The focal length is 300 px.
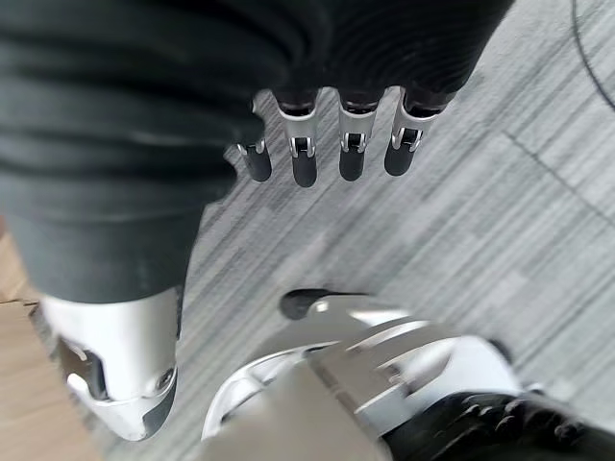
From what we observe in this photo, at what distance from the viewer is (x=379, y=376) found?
0.17m

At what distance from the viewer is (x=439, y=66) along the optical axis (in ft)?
0.27

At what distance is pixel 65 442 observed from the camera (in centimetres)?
61.6

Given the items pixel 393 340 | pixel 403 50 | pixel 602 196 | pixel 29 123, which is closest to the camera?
pixel 29 123

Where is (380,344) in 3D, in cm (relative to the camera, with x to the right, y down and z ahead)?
(5.6, 6.3, 19.2)

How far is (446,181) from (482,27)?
57.2 cm

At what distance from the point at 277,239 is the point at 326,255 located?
10.9cm

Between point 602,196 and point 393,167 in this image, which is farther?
point 602,196

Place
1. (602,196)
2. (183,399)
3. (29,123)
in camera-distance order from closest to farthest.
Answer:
(29,123), (602,196), (183,399)

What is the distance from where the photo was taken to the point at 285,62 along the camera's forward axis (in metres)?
0.07

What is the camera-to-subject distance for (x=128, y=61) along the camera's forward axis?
1.78 inches

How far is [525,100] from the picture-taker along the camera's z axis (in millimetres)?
551

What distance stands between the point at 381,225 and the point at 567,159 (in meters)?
0.34

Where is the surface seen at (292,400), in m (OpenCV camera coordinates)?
(0.000, 0.087, 0.170)

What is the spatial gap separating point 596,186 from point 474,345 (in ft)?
1.92

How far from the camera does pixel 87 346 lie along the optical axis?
0.213 ft

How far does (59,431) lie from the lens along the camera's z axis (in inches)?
24.33

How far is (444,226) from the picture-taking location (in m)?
0.58

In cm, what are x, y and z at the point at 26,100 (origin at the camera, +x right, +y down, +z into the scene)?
(-3.9, -2.1, 4.4)

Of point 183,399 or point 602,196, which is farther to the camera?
point 183,399

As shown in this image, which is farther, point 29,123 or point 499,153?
point 499,153

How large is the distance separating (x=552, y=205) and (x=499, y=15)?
2.107 ft

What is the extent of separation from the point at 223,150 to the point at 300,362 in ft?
0.55
